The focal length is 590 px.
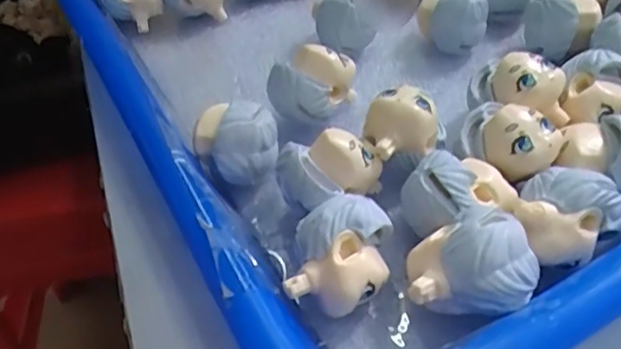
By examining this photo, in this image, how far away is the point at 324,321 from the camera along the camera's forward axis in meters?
0.14

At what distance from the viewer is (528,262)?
0.429ft

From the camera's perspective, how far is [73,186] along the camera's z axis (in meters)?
0.56

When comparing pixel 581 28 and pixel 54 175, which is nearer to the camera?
pixel 581 28

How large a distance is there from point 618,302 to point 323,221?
64 millimetres

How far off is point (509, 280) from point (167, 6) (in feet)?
0.60

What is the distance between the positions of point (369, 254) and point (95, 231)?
0.49m

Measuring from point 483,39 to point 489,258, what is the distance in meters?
0.12

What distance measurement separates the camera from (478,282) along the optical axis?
12.8cm

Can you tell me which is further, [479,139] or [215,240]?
[479,139]

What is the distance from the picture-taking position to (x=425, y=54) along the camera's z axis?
21.8 centimetres

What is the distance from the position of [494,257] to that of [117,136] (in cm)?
13.6

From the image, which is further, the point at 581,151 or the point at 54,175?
the point at 54,175

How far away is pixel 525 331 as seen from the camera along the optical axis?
0.384 ft

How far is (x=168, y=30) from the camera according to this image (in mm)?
245

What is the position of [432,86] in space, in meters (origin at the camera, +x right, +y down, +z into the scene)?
(0.042, -0.030, 0.204)

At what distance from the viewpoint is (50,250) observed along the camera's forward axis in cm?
58.8

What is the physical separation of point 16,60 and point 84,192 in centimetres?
19.6

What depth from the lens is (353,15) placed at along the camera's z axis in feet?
0.67

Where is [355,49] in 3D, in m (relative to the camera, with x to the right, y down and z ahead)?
(0.016, -0.046, 0.217)

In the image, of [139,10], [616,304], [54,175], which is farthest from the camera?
[54,175]

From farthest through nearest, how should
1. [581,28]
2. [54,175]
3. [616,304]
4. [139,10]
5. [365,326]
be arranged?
[54,175] > [139,10] > [581,28] > [365,326] > [616,304]

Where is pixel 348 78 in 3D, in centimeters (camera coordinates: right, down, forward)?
(1.2, -3.0, 18.7)
